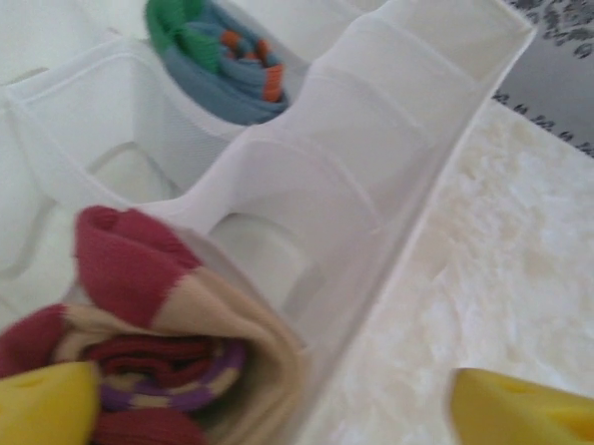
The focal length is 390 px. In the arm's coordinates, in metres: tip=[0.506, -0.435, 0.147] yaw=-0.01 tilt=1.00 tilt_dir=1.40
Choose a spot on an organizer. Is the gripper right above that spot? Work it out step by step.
Organizer: at (89, 114)
Where the gripper would land: (250, 400)
Error right in the image ≈ -0.079 m
Error up in the image ≈ 0.136 m
Image right, in the arm's axes = (cos(yaw), sin(yaw)) = (cos(-0.01), sin(-0.01)) = (1.000, -0.010)
Image up, in the arm's axes = (-sin(yaw), cos(yaw)) = (0.010, 1.000)
Move = error right × image right + error up × image up = -0.079 × (1.000, -0.010) + 0.136 × (0.010, 1.000) = (-0.078, 0.137) m
Target = tip + move = (0.506, -0.435) + (-0.078, 0.137) = (0.428, -0.298) m
Distance to move = √((-0.078)² + 0.137²) = 0.158 m
Lined up (within 0.02 m)? 0.158 ≥ 0.02, so no
